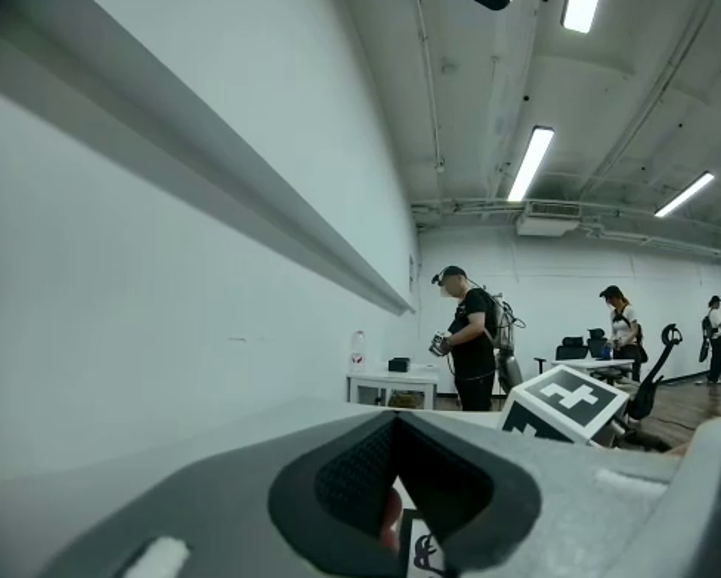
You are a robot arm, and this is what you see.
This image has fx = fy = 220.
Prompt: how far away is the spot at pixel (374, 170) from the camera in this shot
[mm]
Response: 1549 mm

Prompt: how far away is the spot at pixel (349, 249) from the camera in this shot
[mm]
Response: 1183 mm

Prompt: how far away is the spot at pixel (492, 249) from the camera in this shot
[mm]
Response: 3347 mm

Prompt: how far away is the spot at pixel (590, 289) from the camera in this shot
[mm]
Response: 2625 mm

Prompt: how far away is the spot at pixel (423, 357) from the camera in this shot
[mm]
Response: 3373 mm

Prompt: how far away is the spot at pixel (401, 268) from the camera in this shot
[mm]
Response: 2340 mm

